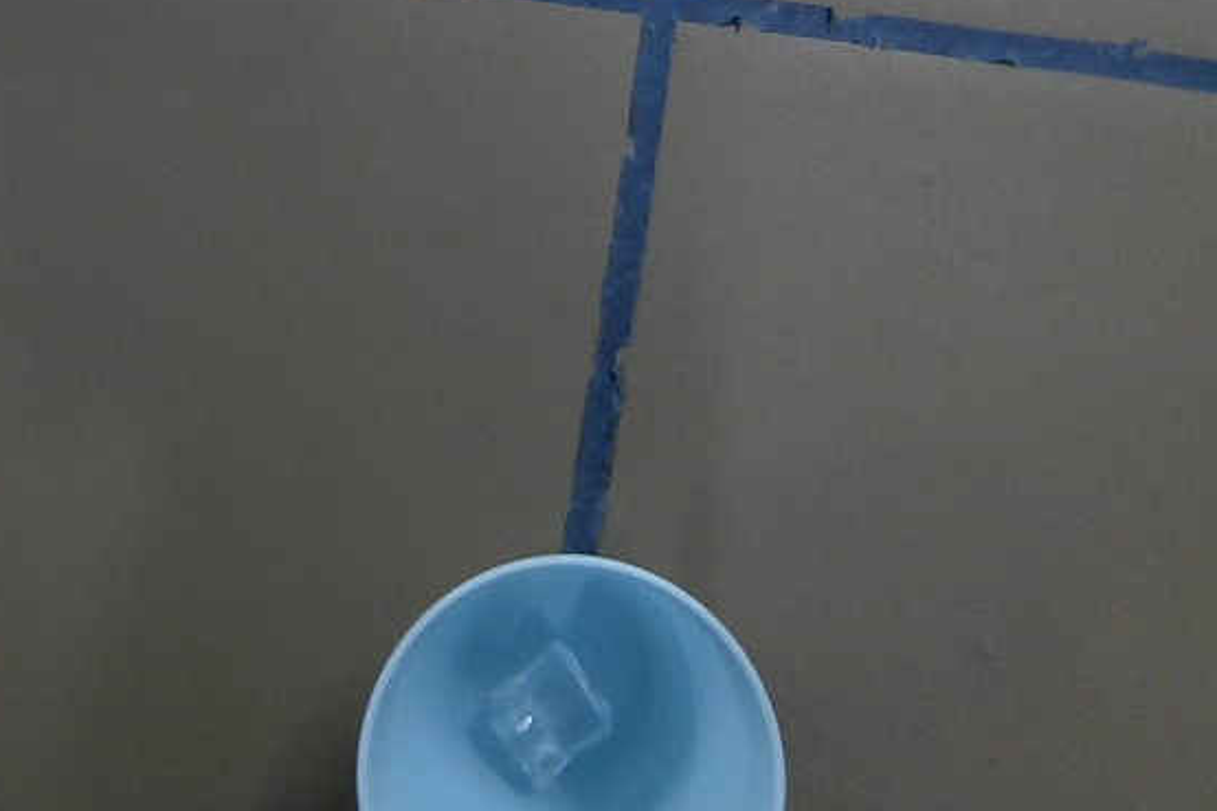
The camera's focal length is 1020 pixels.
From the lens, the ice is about 10.0 inches away.
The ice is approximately 1.0 inches in width.
